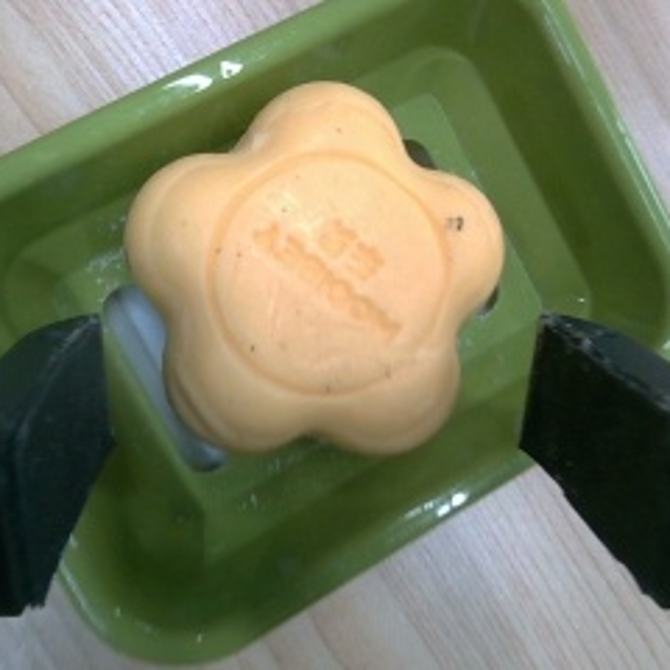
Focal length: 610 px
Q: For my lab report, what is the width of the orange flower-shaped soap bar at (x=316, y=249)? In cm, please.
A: ~5.7 centimeters
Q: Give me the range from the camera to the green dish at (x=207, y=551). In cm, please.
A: ~11.7 centimeters
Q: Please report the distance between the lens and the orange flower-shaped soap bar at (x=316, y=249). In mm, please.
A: ~90 millimeters
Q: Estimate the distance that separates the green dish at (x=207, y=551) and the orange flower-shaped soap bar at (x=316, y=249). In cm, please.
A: ~6.4 centimeters
